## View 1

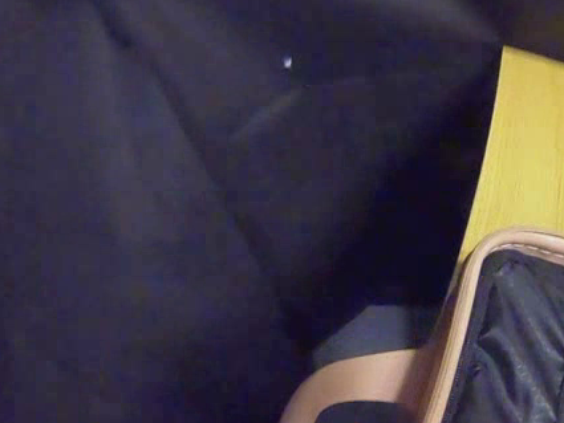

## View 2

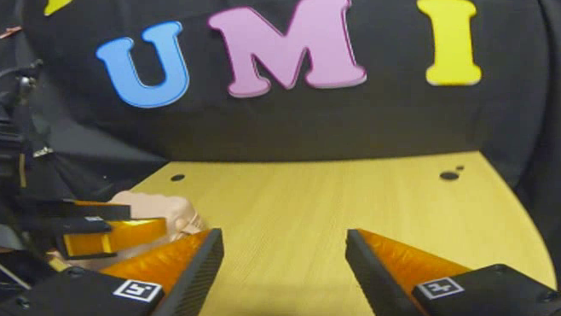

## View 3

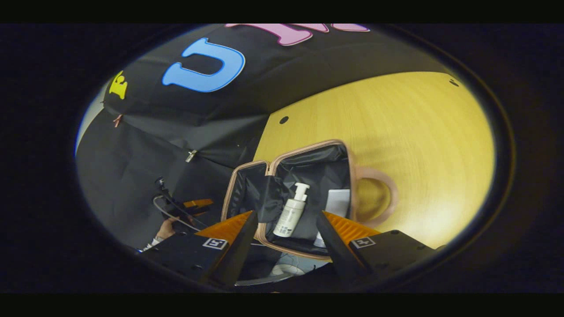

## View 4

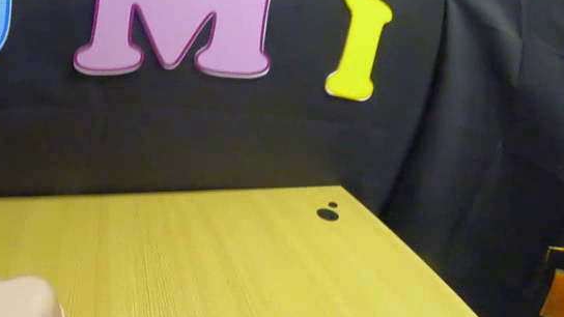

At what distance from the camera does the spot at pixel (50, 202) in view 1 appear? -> 347 millimetres
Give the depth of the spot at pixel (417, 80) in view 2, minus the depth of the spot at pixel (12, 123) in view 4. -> 130 millimetres
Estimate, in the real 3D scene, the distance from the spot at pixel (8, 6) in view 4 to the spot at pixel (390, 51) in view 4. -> 807 millimetres
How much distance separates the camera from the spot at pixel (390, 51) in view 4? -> 776 millimetres
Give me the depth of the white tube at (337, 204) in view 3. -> 236 millimetres
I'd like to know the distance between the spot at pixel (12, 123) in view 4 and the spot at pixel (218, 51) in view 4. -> 409 millimetres
